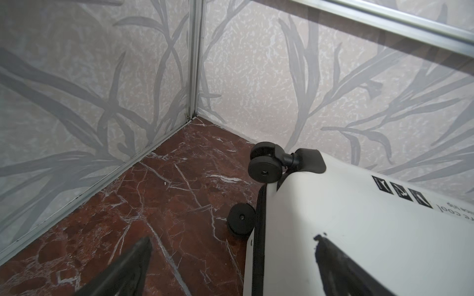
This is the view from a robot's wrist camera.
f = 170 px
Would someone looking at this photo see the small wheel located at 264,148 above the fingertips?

Yes.

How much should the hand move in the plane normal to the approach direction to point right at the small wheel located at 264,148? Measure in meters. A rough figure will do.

To center the small wheel located at 264,148 on the tool axis, the gripper moves 0.06 m to the right and 0.04 m down.

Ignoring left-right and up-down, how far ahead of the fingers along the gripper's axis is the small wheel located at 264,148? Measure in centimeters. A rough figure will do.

It's 19 cm.

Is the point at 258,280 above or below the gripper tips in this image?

The point at 258,280 appears below the gripper tips in the image.

